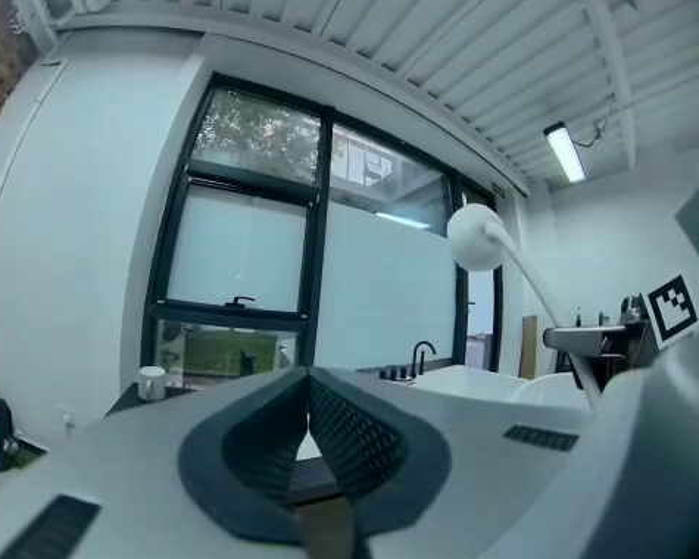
Judging from the image, how far is point (350, 246) from point (464, 133)? I need it in metres. Answer: 2.65 m.
Estimate how far from the lens point (302, 264) is. I need it in metres. Answer: 2.15 m.
Please report the distance between the lens and point (464, 133). I need it in metres. Answer: 2.92 m.
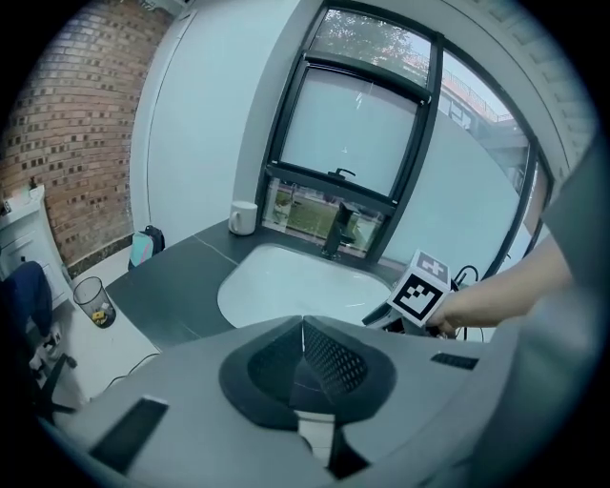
Judging from the image, how far is point (341, 115) from point (408, 246)? I need it in metres. Answer: 1.47 m.
Estimate how far from the lens point (341, 115) is. I need it in metres. Answer: 1.00 m.
Please report the distance between the lens and point (291, 115). I need it in metres. Answer: 1.03 m.
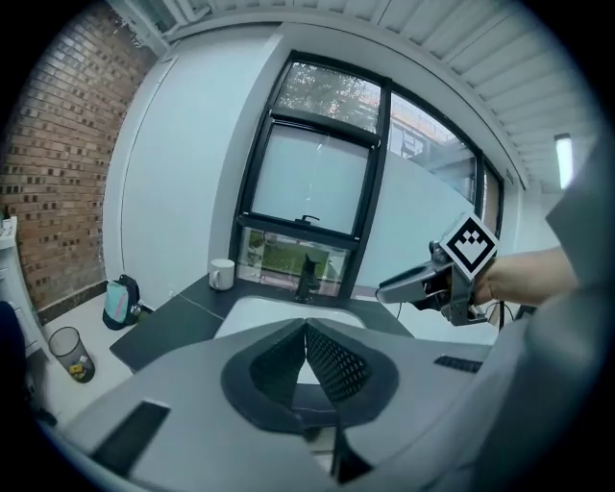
Judging from the image, how far is point (254, 114) from point (230, 181)? I need it in metres. Answer: 0.75 m.
Estimate how far from the lens point (254, 114) is. I need it in metres. Answer: 1.12 m.
Please report the distance between the lens and point (264, 281). I need it in metres. Answer: 1.65 m.
